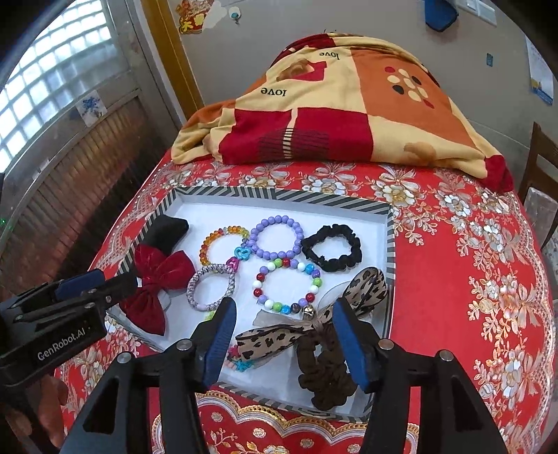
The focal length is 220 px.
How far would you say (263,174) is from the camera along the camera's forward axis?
1.137 feet

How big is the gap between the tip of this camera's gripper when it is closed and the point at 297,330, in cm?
5.7

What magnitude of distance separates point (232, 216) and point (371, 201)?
0.616ft

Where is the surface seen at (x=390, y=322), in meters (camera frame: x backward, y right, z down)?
(-0.154, 0.090, 0.061)

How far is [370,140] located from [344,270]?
0.219m

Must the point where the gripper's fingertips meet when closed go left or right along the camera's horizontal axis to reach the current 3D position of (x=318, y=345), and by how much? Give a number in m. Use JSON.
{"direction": "right", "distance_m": 0.032}

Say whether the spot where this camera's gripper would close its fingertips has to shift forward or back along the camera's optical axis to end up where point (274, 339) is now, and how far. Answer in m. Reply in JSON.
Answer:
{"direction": "forward", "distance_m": 0.041}

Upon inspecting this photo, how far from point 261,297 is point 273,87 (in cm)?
41.4

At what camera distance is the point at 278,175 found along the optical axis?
33.9 centimetres

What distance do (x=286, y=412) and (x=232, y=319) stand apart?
0.123m

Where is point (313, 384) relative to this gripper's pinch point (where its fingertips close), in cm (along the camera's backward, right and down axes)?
(-1.7, 2.5, 7.3)

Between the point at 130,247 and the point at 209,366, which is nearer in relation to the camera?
the point at 209,366

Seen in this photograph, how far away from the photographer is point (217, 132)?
37.9 cm

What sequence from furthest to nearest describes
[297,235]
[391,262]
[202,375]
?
[297,235], [391,262], [202,375]

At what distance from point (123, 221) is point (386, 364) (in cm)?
48.7

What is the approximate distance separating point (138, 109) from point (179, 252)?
55.4 cm

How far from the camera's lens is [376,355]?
7.3 centimetres

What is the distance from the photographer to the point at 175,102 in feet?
1.809

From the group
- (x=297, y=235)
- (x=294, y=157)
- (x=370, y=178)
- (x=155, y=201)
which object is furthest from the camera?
(x=155, y=201)

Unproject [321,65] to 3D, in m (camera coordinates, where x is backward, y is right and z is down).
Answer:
(-0.392, 0.102, -0.462)

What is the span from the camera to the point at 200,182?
14.65 inches

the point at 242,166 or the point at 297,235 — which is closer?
the point at 297,235

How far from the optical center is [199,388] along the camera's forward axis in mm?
64

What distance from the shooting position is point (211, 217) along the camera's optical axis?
30.7cm

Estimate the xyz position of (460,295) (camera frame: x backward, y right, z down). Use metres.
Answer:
(-0.180, 0.208, 0.055)

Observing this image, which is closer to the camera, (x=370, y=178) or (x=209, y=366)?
(x=209, y=366)

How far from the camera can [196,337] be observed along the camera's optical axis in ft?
0.277
